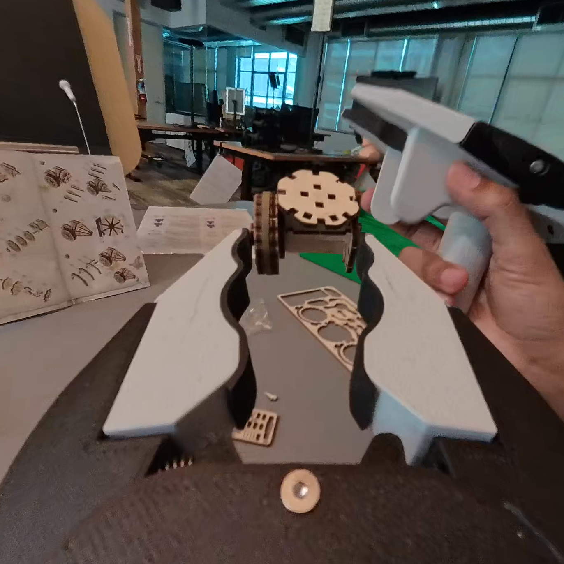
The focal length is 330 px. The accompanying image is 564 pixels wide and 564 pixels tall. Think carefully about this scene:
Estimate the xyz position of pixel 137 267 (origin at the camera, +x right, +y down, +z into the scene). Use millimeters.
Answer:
(-177, -20, 427)

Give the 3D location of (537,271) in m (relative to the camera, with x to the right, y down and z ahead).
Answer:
(0.137, -0.007, 0.166)

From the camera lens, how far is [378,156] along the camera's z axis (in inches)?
124.20

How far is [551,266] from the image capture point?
0.548ft

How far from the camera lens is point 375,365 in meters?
0.074

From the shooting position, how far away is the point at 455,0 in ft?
13.638

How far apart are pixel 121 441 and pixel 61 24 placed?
1.696ft

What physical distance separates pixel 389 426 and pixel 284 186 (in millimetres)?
97

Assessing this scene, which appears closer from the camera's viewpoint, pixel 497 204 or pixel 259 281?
pixel 497 204

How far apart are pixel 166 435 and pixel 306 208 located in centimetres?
9.2

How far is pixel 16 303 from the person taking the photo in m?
0.344

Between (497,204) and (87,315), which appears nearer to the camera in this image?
(497,204)

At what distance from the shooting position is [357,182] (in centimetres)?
319.7

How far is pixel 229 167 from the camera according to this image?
277.1 cm

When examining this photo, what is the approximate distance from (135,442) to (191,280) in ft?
0.163

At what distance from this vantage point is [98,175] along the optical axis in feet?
1.308
